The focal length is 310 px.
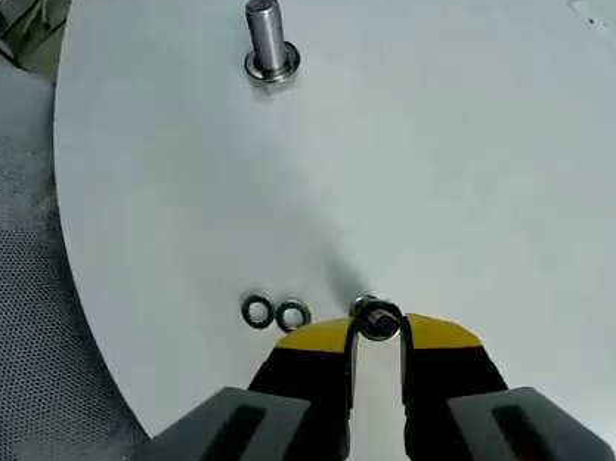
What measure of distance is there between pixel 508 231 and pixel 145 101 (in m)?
0.28

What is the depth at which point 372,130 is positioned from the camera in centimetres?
18.7

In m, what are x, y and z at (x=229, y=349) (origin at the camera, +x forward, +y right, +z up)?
(0.170, -0.047, -0.070)

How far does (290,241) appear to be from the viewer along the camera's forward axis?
0.18 m

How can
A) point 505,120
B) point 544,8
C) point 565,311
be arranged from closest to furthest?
point 565,311
point 505,120
point 544,8

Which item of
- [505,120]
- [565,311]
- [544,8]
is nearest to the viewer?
[565,311]

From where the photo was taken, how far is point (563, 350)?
5.93 inches

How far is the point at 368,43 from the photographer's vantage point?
200 mm

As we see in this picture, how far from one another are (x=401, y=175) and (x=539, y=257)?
0.11 meters

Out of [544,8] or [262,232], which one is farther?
[544,8]

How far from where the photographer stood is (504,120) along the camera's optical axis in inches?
7.17

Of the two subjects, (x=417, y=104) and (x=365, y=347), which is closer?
(x=365, y=347)

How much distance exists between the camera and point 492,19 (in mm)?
200

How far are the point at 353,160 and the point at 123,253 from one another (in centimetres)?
16.5

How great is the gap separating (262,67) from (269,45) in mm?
22

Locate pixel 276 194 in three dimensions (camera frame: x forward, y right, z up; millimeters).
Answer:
(184, -18, 21)

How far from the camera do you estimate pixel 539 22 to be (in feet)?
0.65

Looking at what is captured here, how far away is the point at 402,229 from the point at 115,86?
255 mm

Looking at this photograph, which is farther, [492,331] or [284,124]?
[284,124]

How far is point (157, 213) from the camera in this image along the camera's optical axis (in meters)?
0.19

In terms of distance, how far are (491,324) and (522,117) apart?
6.02 inches

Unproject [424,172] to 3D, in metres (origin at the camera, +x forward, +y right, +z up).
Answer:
(0.180, 0.071, 0.035)

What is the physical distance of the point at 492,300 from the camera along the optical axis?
163 millimetres
